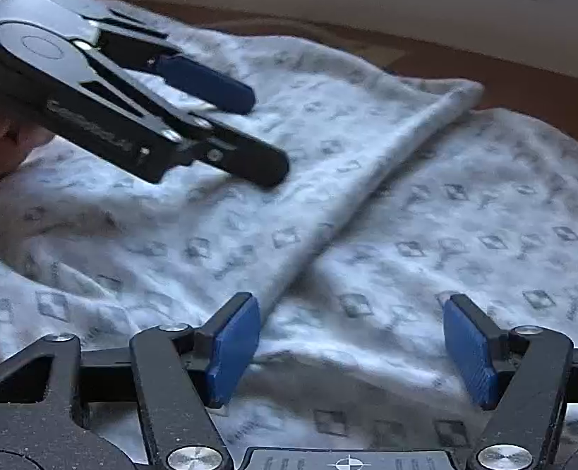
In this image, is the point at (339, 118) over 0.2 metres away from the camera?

Yes.

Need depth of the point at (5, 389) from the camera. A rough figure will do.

Around 0.08 metres.

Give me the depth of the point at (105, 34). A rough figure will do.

Around 0.22 metres.

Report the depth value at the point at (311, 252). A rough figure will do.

Around 0.17 metres.

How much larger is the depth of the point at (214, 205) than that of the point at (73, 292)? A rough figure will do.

Around 0.06 metres.

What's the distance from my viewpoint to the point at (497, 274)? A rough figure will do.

Around 0.18 metres.

